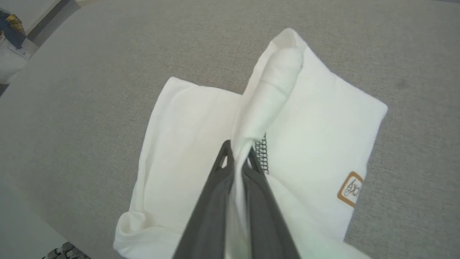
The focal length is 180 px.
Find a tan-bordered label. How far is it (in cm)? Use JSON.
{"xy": [347, 195], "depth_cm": 13.8}
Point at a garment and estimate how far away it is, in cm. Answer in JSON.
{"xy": [326, 168], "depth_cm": 14.0}
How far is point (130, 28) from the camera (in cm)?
34.7
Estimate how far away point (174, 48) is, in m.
0.282
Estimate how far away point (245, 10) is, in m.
0.288
